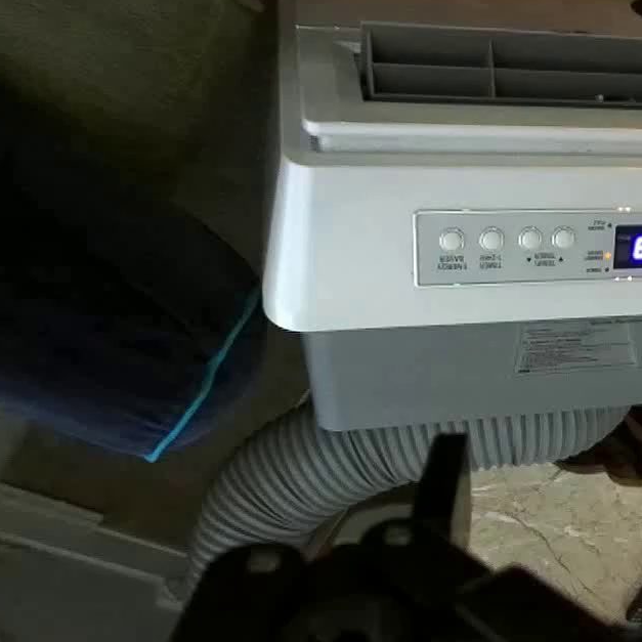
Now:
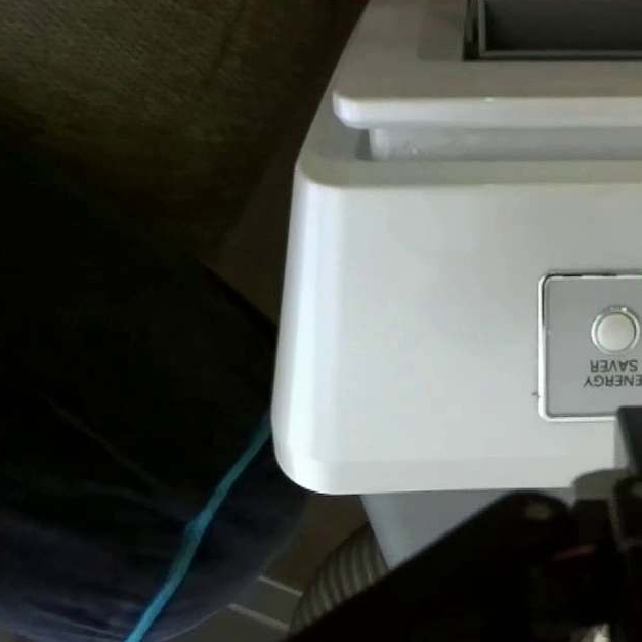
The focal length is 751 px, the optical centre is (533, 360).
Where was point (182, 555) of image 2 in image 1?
[208, 378]
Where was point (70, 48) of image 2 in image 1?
[101, 76]
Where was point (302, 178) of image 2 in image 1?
[286, 160]
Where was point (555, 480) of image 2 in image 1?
[424, 321]
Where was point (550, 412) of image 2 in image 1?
[420, 283]
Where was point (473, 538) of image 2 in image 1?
on the gripper
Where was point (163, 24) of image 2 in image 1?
[160, 62]
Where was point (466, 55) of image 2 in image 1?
[364, 96]
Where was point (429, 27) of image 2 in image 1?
[340, 77]
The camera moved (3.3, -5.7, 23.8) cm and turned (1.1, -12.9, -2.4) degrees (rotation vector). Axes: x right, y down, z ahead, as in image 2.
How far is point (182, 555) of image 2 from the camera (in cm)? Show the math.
Same point in image 1: (208, 378)
Lens distortion: small
With the camera's turn undone = (208, 378) rotated by (-1.1, 12.9, 2.4) degrees = (393, 381)
Parallax in x = 393 - 182 = 211 px
Pixels from centre = 393 - 533 = -140 px
Depth = (focal length * move right - pixels from centre * move ahead) / parallax = (751 * 3.3 - (-140) * 23.8) / 211 = (2478.3 - (-3332)) / 211 = 5810.3 / 211 = 27.5 cm
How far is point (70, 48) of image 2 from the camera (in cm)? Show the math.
Same point in image 1: (101, 76)
Lens distortion: small
With the camera's turn undone = (101, 76) rotated by (-1.1, 12.9, 2.4) degrees = (316, 105)
Parallax in x = 316 - 70 = 246 px
Pixels from centre = 316 - 533 = -217 px
Depth = (focal length * move right - pixels from centre * move ahead) / parallax = (751 * 3.3 - (-217) * 23.8) / 246 = (2478.3 - (-5164.6)) / 246 = 7642.9 / 246 = 31.1 cm
